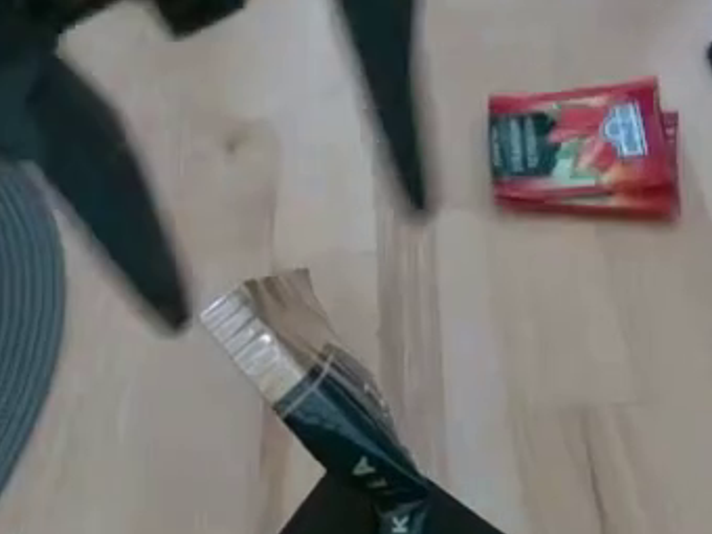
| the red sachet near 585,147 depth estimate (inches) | 11.7 |
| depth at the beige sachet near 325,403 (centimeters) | 8.1 |
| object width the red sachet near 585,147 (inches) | 2.8 |
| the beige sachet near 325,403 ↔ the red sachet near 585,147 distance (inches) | 10.5 |
